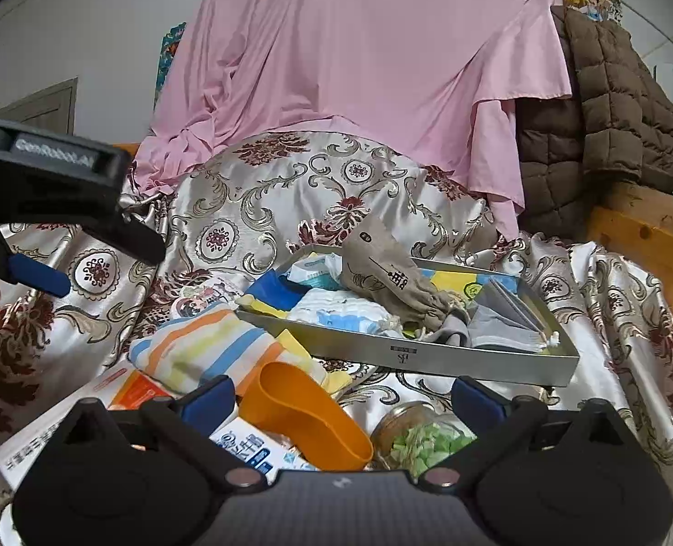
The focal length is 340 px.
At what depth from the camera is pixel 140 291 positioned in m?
0.335

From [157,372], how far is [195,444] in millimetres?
220

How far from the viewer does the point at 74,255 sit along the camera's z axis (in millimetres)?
306

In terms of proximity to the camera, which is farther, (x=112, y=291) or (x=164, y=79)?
(x=164, y=79)

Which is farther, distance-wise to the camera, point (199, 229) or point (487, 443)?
point (199, 229)

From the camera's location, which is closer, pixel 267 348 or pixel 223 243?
pixel 267 348

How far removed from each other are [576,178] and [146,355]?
798 mm

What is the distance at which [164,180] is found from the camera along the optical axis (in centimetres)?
70.9

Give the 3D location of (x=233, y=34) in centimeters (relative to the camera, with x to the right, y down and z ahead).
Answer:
(-35.2, -82.2, 90.9)

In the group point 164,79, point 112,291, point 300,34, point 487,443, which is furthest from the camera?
point 164,79

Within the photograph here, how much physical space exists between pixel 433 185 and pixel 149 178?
634 mm

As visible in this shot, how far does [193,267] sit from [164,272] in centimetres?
6.7

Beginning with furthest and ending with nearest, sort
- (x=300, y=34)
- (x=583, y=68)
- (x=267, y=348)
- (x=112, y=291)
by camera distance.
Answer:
(x=300, y=34), (x=583, y=68), (x=112, y=291), (x=267, y=348)

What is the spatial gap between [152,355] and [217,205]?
355 millimetres

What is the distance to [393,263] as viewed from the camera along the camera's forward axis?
1.191ft

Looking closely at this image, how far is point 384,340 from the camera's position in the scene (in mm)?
298

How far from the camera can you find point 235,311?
33.3 cm

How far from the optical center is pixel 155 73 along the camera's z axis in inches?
39.35

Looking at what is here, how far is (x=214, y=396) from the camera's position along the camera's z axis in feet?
0.348

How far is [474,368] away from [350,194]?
1.293 ft

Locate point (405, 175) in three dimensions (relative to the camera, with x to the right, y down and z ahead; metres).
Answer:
(0.126, -0.183, 0.605)

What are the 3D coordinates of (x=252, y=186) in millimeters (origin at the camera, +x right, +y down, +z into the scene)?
(-148, -155, 577)

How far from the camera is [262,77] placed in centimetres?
93.3
